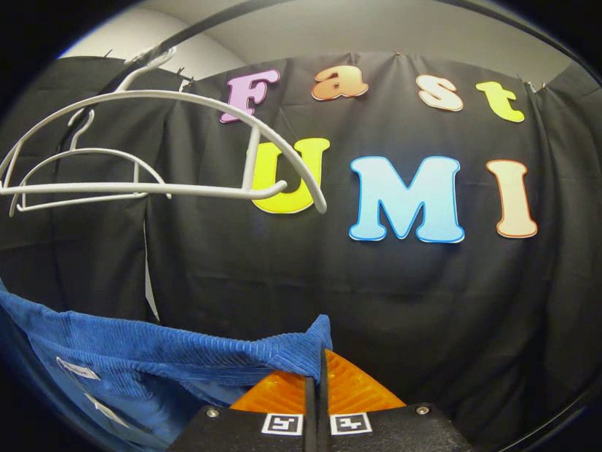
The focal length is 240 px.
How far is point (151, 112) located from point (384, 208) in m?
1.149

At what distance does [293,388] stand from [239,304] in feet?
2.419

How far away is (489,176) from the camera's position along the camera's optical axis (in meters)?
0.547

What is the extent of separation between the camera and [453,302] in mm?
552

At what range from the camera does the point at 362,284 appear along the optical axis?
649 mm

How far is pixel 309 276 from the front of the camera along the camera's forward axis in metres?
0.699

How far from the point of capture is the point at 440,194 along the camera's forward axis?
0.598 m

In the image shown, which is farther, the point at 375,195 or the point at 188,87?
the point at 188,87

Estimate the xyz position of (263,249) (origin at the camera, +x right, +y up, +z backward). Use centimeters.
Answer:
(-12.4, -8.6, -75.2)

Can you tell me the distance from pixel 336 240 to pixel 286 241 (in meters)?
0.159

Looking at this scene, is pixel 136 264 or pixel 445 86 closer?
pixel 445 86

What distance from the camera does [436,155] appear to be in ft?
2.031

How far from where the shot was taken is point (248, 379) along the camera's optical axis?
12.6 centimetres

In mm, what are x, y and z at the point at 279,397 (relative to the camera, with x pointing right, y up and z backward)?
(-12, -87, -78)

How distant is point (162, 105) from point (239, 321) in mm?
1196

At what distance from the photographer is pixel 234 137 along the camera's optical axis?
85.1 centimetres

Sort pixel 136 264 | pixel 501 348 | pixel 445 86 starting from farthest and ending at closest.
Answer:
pixel 136 264
pixel 445 86
pixel 501 348
